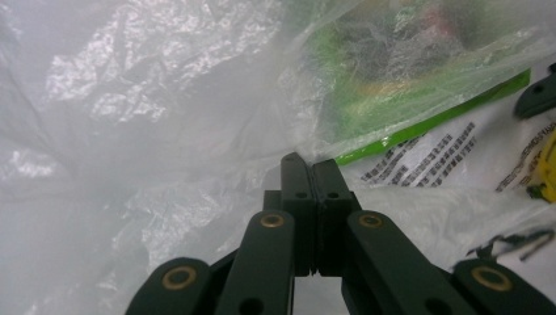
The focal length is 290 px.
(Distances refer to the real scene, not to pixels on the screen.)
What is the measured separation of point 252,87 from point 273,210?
0.076 m

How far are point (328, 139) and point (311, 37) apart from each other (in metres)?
0.054

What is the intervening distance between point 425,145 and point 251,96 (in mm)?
86

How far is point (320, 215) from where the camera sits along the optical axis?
0.076 meters

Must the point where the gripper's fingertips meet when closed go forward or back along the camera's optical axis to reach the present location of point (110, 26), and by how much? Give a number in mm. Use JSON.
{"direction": "forward", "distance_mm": 27}

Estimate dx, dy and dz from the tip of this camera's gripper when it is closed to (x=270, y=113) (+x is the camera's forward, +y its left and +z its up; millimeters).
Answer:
(20, 13, 28)

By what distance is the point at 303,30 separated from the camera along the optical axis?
0.471ft

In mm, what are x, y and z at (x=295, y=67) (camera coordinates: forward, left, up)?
(139, -9, 44)

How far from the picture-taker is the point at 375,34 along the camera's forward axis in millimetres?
151

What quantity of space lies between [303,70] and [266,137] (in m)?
0.038

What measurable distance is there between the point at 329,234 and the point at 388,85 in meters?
0.097

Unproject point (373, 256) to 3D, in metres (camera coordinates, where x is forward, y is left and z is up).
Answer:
(0.057, -0.019, -0.020)

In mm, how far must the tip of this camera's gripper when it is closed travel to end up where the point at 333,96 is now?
47

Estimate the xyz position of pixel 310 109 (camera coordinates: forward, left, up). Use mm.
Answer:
(134, -15, 23)

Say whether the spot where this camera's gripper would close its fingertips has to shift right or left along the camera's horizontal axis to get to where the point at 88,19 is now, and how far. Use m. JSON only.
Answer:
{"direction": "left", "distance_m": 0.102}

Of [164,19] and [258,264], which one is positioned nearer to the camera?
[258,264]

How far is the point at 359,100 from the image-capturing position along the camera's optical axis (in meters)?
0.137

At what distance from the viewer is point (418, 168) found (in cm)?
13.5

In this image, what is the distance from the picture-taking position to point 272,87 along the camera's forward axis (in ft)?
0.447

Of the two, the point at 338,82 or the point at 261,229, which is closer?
the point at 261,229

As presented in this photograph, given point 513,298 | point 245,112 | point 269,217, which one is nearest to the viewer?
point 513,298

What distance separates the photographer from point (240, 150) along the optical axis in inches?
5.10

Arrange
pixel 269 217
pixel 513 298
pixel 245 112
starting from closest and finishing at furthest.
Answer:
1. pixel 513 298
2. pixel 269 217
3. pixel 245 112

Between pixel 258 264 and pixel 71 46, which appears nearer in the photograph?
pixel 258 264

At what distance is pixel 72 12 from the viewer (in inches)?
5.27

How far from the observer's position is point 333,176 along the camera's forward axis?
0.089 meters

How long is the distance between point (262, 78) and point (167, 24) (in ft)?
0.197
